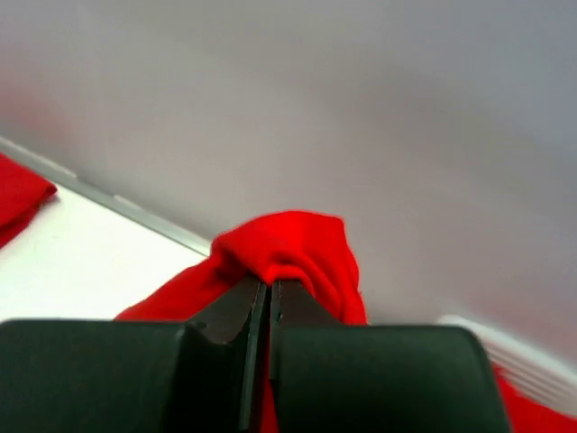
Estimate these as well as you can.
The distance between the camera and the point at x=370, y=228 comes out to four hundred fifty-three millimetres.
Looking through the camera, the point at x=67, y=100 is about four hundred eighty-nine millimetres away.
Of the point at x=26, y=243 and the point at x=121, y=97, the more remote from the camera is the point at x=26, y=243.
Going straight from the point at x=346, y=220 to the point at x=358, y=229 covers twenty-one millimetres.
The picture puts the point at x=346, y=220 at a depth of four hundred fifty-eight millimetres.
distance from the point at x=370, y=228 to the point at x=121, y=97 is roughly three hundred sixty-one millimetres
